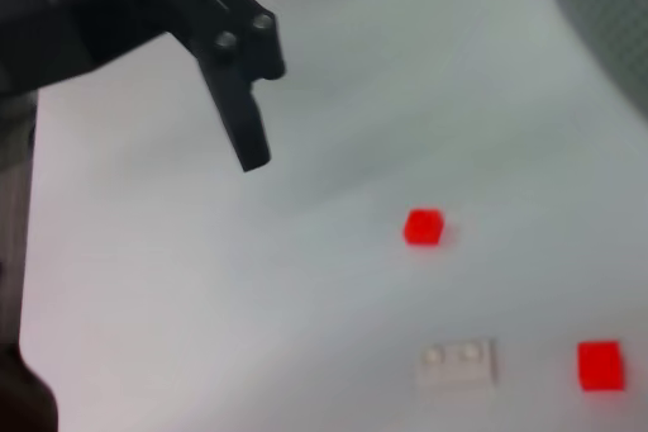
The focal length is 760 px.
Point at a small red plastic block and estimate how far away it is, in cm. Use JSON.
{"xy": [600, 361], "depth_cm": 29.3}
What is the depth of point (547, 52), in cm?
45.0
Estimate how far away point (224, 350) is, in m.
0.365
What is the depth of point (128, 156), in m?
0.509
